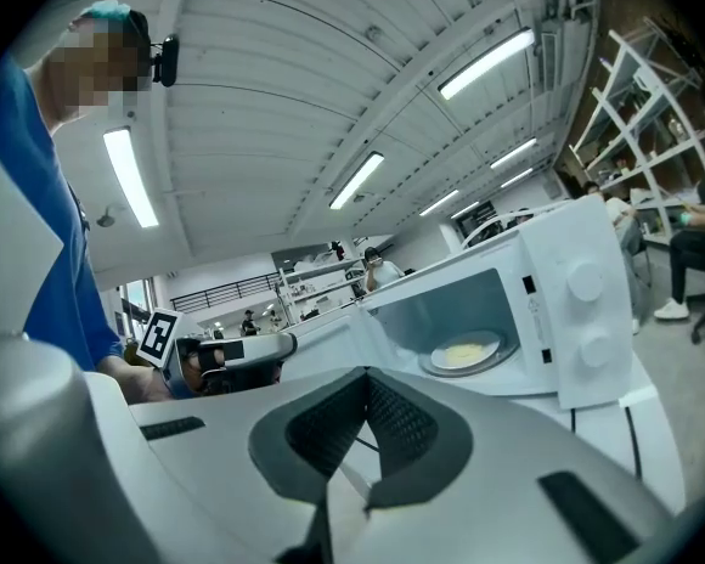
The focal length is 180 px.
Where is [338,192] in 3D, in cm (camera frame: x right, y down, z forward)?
(-21.5, -131.5, 254.6)

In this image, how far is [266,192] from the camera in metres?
2.362

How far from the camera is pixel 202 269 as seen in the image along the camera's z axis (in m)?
5.896

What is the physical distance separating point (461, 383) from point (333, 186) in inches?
120.26

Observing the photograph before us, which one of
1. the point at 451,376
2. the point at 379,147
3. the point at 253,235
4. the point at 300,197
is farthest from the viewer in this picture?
the point at 253,235

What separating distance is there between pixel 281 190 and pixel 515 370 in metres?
2.977

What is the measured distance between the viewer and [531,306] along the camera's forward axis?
16.8 cm

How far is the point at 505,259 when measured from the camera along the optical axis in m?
0.184

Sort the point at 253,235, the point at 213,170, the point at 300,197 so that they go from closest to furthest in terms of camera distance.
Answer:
the point at 213,170, the point at 300,197, the point at 253,235

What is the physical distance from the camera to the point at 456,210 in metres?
4.191

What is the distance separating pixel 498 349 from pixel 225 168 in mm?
2588

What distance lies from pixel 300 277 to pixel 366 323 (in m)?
3.088

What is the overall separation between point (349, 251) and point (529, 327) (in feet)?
13.712

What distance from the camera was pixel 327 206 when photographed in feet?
10.680

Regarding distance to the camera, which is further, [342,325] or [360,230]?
[360,230]

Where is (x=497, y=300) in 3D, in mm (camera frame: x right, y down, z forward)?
(377, 51, 399)

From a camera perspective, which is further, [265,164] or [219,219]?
[219,219]

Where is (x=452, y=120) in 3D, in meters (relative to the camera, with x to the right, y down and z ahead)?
(1.454, -2.393, 1.957)

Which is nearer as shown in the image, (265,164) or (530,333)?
(530,333)

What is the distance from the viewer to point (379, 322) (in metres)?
0.420

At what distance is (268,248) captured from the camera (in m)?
3.547

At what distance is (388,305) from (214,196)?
8.703ft

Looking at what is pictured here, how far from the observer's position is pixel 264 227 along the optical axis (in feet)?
10.548
